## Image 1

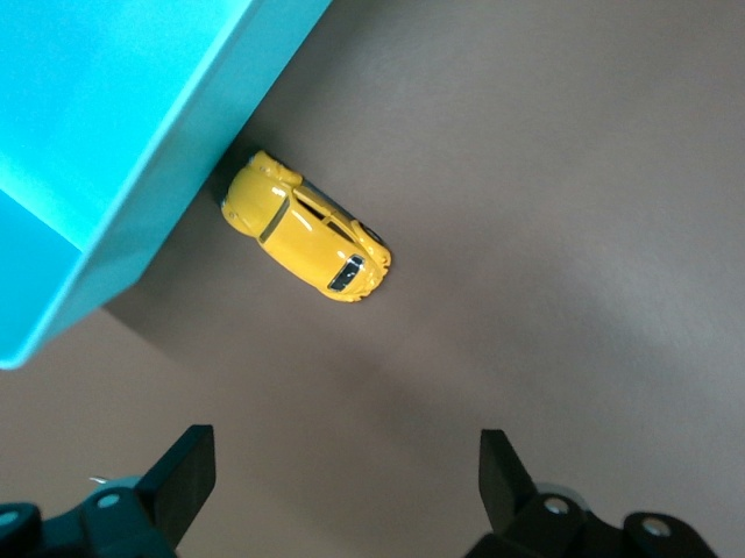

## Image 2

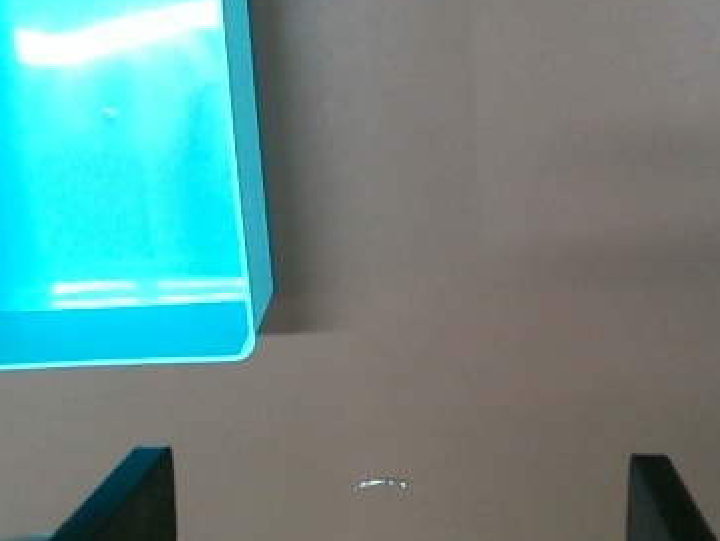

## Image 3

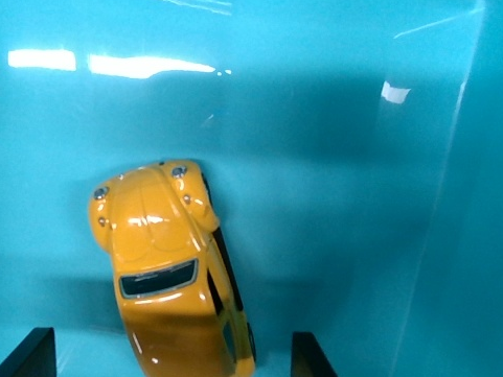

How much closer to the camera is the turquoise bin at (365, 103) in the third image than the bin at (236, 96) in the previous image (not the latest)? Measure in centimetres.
35.4
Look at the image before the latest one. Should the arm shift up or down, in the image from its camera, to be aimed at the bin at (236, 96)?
up
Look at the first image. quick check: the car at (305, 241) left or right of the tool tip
left
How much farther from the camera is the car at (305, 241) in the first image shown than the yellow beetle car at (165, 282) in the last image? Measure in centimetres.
10.7
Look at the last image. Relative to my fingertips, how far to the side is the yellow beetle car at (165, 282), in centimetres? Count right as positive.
-0.2
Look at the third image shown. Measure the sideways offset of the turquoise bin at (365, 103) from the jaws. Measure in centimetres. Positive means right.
7.6
